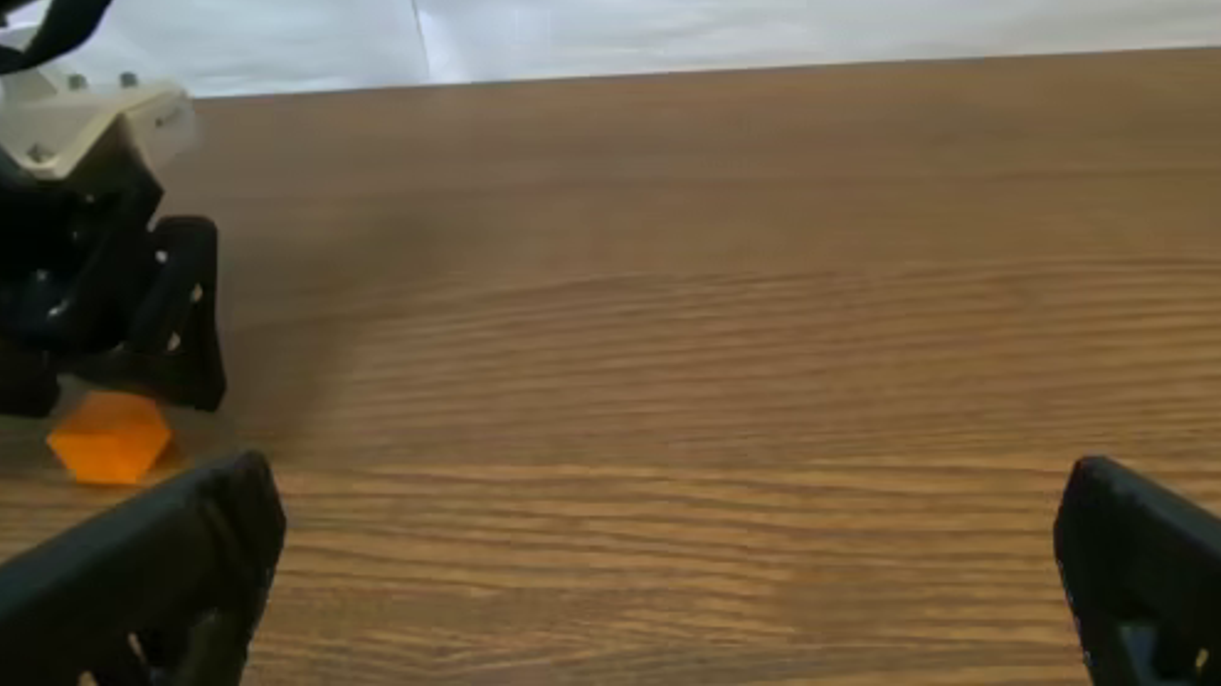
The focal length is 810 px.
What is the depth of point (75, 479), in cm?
33.4
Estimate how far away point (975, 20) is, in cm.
60.1
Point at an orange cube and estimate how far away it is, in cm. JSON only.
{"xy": [112, 435], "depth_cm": 32.2}
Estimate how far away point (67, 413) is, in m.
0.37
